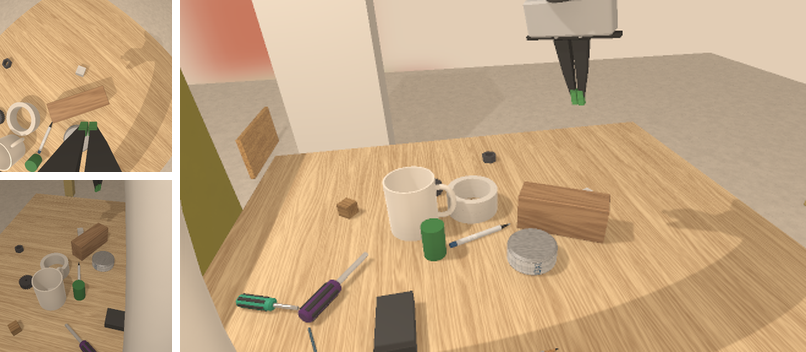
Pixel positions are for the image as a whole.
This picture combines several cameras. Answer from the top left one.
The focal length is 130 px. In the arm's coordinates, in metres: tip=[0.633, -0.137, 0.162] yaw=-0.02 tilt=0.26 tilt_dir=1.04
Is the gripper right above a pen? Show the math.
Pen: at (45, 138)
Where the gripper would land: (83, 112)
Error right in the image ≈ -0.124 m
Error up in the image ≈ -0.086 m
Image right, in the arm's axes = (cos(yaw), sin(yaw)) = (cos(-0.02), sin(-0.02)) = (1.000, -0.020)
Image up, in the arm's axes = (-sin(yaw), cos(yaw)) = (0.020, 1.000)
Move = error right · image right + error up · image up = -0.124 · (1.000, -0.020) + (-0.086) · (0.020, 1.000) = (-0.126, -0.084) m
Target = tip + move = (0.633, -0.137) + (-0.126, -0.084) = (0.507, -0.221) m
Distance to move = √((-0.126)² + (-0.084)²) = 0.151 m
Lined up (within 0.02 m)? 0.151 ≥ 0.02, so no
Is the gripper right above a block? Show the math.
Block: at (78, 104)
Where the gripper would land: (83, 112)
Error right in the image ≈ -0.016 m
Error up in the image ≈ 0.026 m
Image right, in the arm's axes = (cos(yaw), sin(yaw)) = (cos(-0.02), sin(-0.02)) = (1.000, -0.020)
Image up, in the arm's axes = (-sin(yaw), cos(yaw)) = (0.020, 1.000)
Move = error right · image right + error up · image up = -0.016 · (1.000, -0.020) + 0.026 · (0.020, 1.000) = (-0.015, 0.026) m
Target = tip + move = (0.633, -0.137) + (-0.015, 0.026) = (0.618, -0.111) m
Distance to move = √((-0.015)² + 0.026²) = 0.030 m
Lined up (within 0.02 m)? 0.030 ≥ 0.02, so no
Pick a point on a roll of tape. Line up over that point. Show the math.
Roll of tape: at (14, 120)
Where the gripper would land: (83, 112)
Error right in the image ≈ -0.229 m
Error up in the image ≈ -0.032 m
Image right, in the arm's axes = (cos(yaw), sin(yaw)) = (cos(-0.02), sin(-0.02)) = (1.000, -0.020)
Image up, in the arm's axes = (-sin(yaw), cos(yaw)) = (0.020, 1.000)
Move = error right · image right + error up · image up = -0.229 · (1.000, -0.020) + (-0.032) · (0.020, 1.000) = (-0.230, -0.027) m
Target = tip + move = (0.633, -0.137) + (-0.230, -0.027) = (0.403, -0.164) m
Distance to move = √((-0.230)² + (-0.027)²) = 0.232 m
Lined up before the move (within 0.02 m)? 0.232 ≥ 0.02, so no
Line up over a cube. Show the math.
Cube: at (81, 71)
Where the gripper would land: (83, 112)
Error right in the image ≈ -0.009 m
Error up in the image ≈ 0.127 m
Image right, in the arm's axes = (cos(yaw), sin(yaw)) = (cos(-0.02), sin(-0.02)) = (1.000, -0.020)
Image up, in the arm's axes = (-sin(yaw), cos(yaw)) = (0.020, 1.000)
Move = error right · image right + error up · image up = -0.009 · (1.000, -0.020) + 0.127 · (0.020, 1.000) = (-0.006, 0.127) m
Target = tip + move = (0.633, -0.137) + (-0.006, 0.127) = (0.627, -0.010) m
Distance to move = √((-0.006)² + 0.127²) = 0.127 m
Lined up before the move (within 0.02 m)? 0.127 ≥ 0.02, so no
